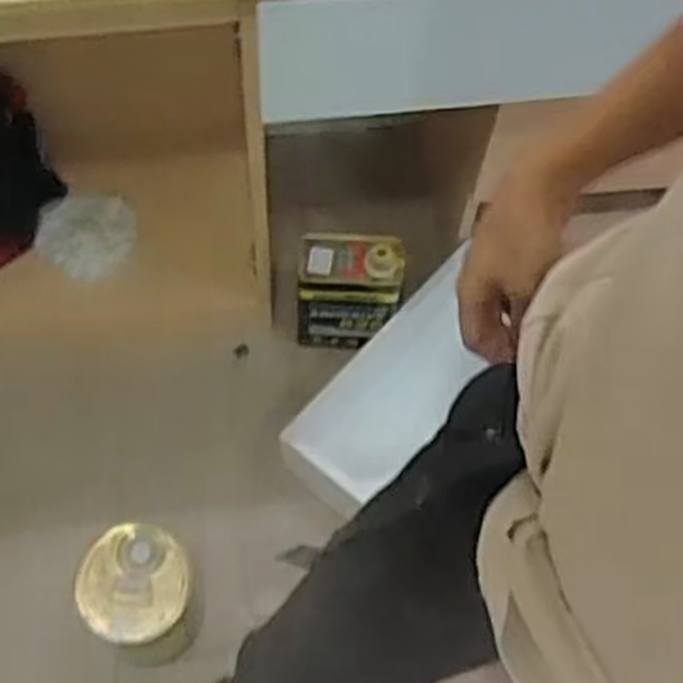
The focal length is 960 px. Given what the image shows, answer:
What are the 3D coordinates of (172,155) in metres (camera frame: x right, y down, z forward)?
(-0.309, -0.339, 1.710)

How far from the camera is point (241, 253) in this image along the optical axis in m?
1.761

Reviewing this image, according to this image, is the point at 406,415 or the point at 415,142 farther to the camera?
the point at 415,142

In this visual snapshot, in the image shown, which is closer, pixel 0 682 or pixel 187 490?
pixel 0 682

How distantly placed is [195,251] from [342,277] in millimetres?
342

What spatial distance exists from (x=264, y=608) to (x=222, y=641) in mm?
95

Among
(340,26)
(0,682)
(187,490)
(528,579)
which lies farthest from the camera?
(187,490)

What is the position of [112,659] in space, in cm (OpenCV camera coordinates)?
(-37.3, 51.0, 157.5)

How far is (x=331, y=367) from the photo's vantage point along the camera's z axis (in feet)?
5.804

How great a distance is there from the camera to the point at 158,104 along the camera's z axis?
1634 mm

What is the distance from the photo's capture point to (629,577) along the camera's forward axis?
43.2 cm

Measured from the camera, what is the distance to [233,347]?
174.8 cm

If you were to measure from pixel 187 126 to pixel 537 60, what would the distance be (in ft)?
2.394

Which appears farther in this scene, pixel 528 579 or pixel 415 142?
pixel 415 142

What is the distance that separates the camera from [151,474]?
1719mm

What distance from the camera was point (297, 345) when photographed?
1761 mm

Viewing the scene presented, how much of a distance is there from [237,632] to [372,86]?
863 millimetres

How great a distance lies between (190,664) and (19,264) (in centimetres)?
74.2

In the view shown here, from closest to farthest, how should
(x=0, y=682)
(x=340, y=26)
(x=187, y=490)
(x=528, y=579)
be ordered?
(x=528, y=579), (x=340, y=26), (x=0, y=682), (x=187, y=490)

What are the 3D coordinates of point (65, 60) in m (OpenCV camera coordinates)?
(-0.460, -0.468, 1.544)

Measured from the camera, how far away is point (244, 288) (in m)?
1.742

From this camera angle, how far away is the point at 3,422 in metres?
1.665

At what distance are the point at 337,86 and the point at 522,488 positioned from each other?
70.2 centimetres
